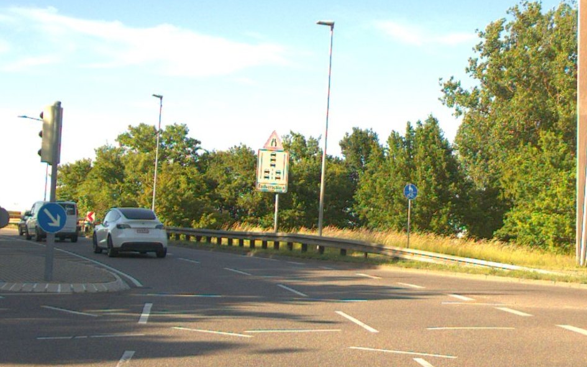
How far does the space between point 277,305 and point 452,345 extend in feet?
18.8

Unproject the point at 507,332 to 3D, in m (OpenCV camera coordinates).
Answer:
(3.28, 2.17, 15.14)

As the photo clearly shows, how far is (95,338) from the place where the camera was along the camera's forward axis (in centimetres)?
1302

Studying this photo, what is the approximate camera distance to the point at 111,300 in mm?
18279

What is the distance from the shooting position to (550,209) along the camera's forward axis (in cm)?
7802

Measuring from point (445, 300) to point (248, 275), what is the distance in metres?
7.35

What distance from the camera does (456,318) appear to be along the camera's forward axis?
56.0 ft

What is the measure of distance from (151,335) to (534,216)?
68.7 metres

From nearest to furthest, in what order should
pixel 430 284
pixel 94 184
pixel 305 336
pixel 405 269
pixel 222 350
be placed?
pixel 222 350
pixel 305 336
pixel 430 284
pixel 405 269
pixel 94 184

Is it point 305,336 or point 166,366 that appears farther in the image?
point 305,336

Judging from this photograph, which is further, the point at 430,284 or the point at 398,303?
the point at 430,284

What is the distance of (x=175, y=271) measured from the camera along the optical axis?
27516mm

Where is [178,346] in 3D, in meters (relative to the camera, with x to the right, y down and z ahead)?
(-1.43, 1.94, 12.52)

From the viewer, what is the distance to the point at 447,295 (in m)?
22.0

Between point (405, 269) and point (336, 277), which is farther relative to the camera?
point (405, 269)

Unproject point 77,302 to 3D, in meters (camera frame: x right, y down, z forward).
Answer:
(-3.74, 1.98, 17.58)

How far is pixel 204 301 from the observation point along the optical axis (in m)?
18.7

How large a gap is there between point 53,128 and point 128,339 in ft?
28.4

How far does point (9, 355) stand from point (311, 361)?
3377mm

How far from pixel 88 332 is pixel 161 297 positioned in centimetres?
549

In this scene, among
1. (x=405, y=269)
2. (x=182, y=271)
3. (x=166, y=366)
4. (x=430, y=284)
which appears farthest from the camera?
(x=405, y=269)

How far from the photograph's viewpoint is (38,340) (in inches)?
502

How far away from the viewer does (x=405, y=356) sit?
39.7 ft
